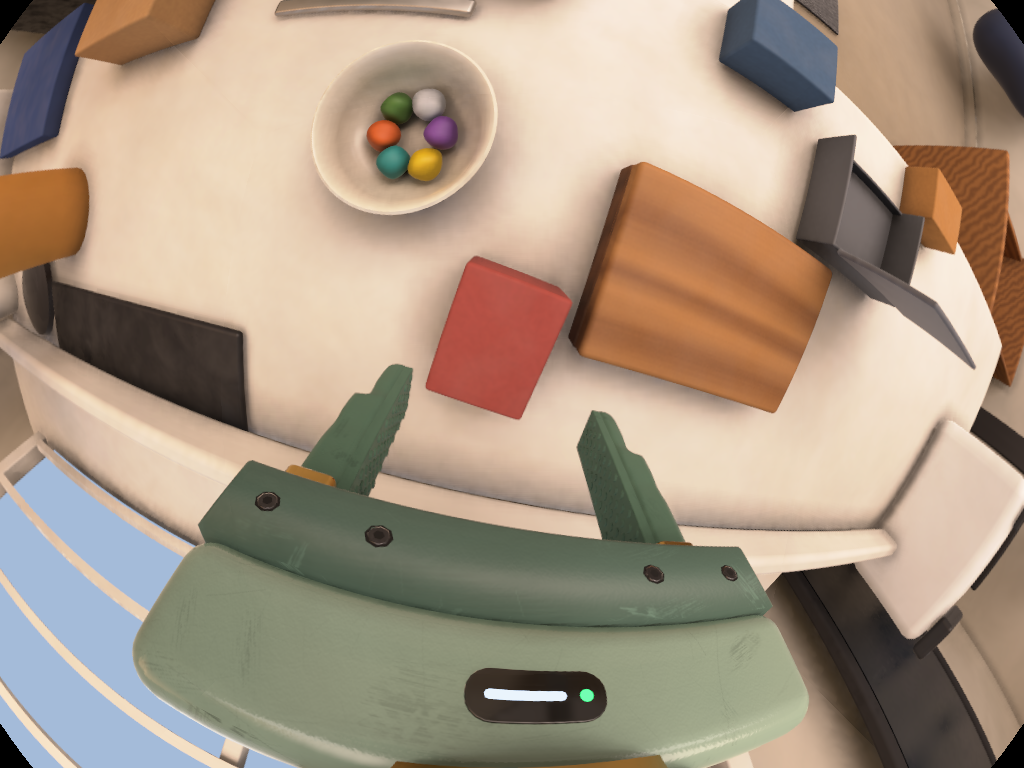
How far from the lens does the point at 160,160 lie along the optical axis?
0.20 m

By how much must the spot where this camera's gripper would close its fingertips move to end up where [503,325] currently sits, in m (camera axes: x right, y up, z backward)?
(0.000, 0.047, -0.074)

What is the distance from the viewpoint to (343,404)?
1.005ft

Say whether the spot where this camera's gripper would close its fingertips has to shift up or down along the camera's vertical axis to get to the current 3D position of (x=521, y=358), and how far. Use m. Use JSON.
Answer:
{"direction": "up", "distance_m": 0.027}

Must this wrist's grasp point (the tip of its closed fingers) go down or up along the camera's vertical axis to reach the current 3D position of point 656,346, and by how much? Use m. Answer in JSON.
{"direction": "up", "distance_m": 0.037}

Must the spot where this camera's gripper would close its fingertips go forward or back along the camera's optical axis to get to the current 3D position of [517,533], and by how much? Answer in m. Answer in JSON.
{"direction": "back", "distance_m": 0.089}

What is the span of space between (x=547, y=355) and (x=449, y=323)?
65 millimetres

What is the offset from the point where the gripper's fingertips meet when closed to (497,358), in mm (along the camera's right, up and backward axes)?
(-4, 27, -82)

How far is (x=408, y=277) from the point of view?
264 millimetres

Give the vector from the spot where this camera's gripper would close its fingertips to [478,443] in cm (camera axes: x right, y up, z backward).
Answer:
(-2.4, -4.2, -17.3)

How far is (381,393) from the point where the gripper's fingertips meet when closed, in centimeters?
5.2

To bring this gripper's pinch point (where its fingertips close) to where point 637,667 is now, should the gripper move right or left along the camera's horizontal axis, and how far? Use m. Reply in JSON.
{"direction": "right", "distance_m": 0.024}

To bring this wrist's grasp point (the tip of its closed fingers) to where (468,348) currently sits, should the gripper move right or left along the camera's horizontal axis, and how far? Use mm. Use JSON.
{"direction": "left", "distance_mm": 22}

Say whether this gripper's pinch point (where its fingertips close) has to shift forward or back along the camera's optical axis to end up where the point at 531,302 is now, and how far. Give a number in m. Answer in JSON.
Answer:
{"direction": "forward", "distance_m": 0.068}

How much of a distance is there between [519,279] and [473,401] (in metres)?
0.09

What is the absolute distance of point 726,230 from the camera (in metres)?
0.21

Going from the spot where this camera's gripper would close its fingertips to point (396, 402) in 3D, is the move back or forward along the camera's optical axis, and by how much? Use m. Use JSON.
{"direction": "back", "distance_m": 0.032}

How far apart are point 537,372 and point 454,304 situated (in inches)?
2.70

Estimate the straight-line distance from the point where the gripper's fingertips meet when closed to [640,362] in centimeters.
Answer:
13.8

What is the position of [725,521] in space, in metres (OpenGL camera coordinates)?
(0.265, -0.171, -0.385)
